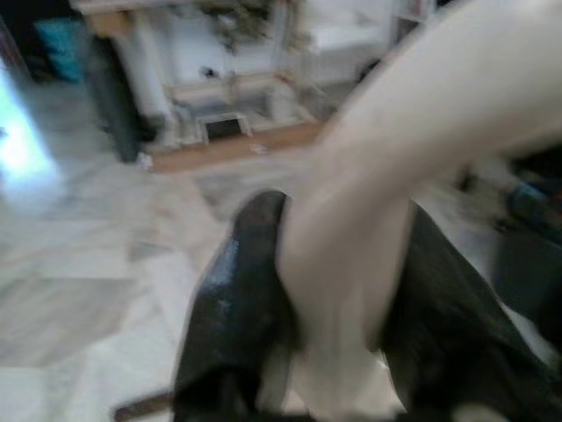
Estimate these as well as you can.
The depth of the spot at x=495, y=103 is 0.052 m.
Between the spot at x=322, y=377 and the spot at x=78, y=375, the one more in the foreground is the spot at x=322, y=377.
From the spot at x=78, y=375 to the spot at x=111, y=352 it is 0.089 m.
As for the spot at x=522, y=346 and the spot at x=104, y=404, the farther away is the spot at x=104, y=404.
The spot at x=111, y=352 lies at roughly 0.947 m from the camera.
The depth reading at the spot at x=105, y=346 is 0.962 m.
